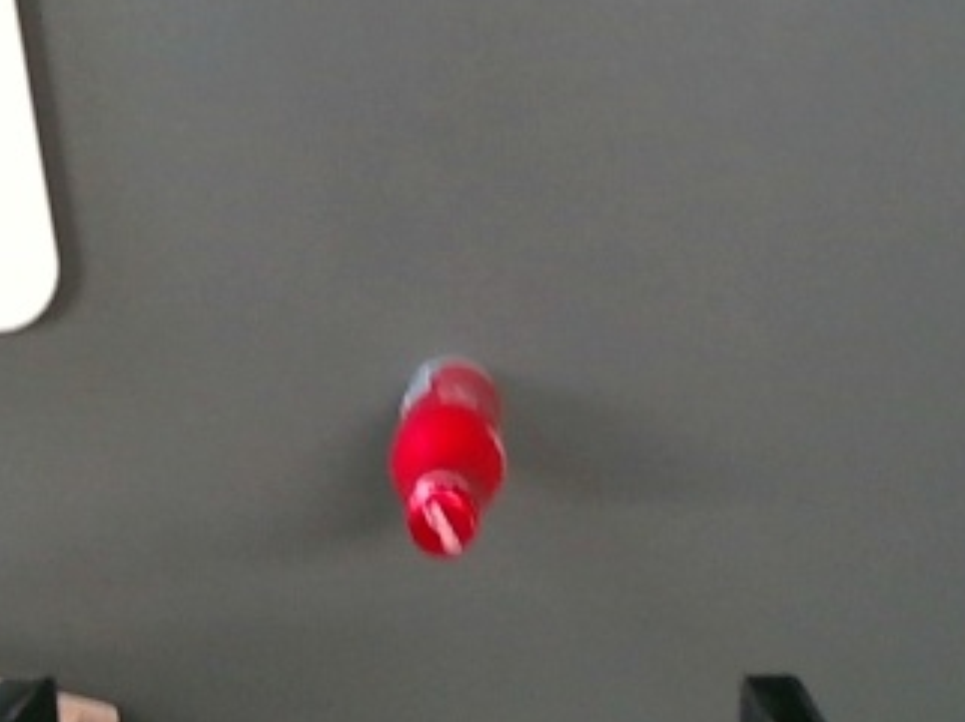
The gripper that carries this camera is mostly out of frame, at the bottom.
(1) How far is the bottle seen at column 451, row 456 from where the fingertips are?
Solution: 35 cm.
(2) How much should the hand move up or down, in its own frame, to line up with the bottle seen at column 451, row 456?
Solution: Down: 6 cm.
